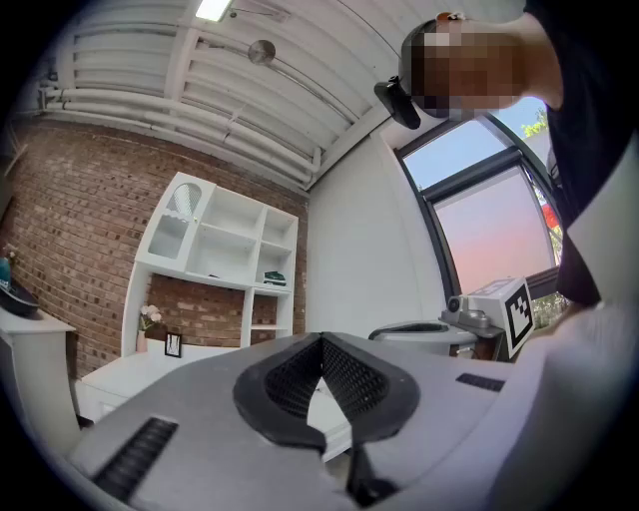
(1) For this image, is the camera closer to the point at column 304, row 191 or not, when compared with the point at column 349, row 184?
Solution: No
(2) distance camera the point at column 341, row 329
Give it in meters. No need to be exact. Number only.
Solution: 1.1
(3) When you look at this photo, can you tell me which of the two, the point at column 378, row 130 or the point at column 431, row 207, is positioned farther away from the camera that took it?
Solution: point at column 378, row 130
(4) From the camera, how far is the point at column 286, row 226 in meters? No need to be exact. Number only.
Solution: 1.4
